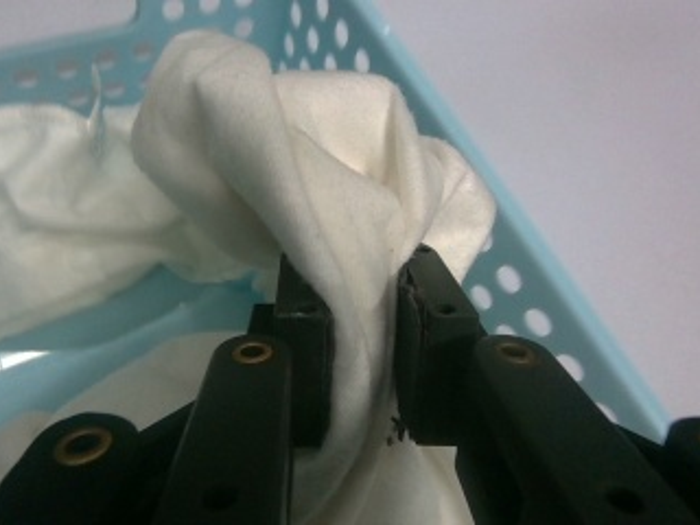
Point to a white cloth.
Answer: (329,206)
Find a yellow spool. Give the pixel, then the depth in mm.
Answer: Not found
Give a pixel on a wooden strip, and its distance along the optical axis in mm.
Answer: Not in this picture
